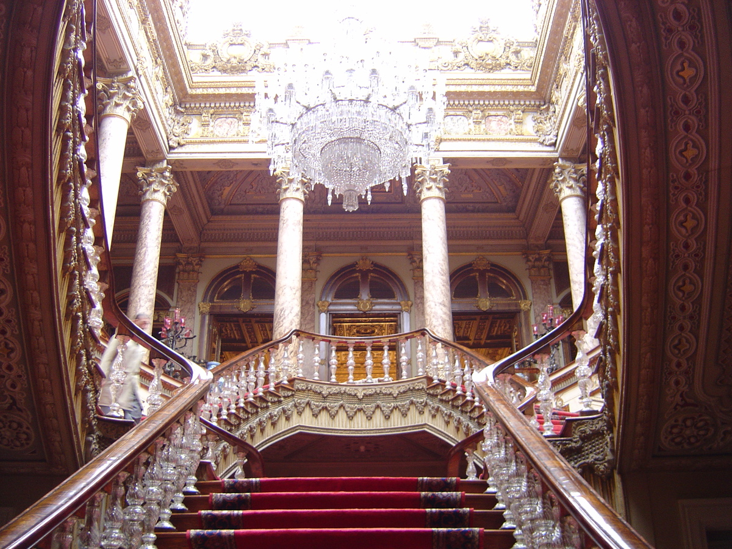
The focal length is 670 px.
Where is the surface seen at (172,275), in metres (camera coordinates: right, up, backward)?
(-4.06, -0.02, -14.03)

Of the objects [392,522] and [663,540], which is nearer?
[392,522]

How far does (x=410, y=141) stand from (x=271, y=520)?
4.66 m

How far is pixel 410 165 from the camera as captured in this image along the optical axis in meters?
7.54

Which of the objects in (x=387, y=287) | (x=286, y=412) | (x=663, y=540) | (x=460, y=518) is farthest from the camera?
(x=387, y=287)

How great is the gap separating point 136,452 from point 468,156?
8990 mm

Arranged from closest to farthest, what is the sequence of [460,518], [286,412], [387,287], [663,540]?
1. [460,518]
2. [663,540]
3. [286,412]
4. [387,287]

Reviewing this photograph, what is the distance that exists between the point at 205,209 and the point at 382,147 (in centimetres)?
747

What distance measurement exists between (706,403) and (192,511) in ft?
10.8

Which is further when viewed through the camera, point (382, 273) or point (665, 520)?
point (382, 273)

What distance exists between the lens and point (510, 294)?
14.1 meters

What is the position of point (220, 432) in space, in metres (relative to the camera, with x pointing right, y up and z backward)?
(-1.05, -1.15, -4.84)

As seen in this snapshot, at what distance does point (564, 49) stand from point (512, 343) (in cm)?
627

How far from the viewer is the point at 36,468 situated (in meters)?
4.45

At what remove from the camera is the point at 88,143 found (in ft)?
14.2

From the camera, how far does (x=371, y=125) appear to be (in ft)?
23.4

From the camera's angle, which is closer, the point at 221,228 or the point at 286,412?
the point at 286,412

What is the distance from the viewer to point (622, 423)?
4258 mm

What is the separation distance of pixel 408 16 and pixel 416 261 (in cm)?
499

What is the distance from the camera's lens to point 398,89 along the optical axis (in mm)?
7207

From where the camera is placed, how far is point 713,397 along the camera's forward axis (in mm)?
4250

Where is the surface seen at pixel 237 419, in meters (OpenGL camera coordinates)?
(-1.34, -1.52, -7.00)

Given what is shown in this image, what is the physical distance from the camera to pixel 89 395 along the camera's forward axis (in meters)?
4.44
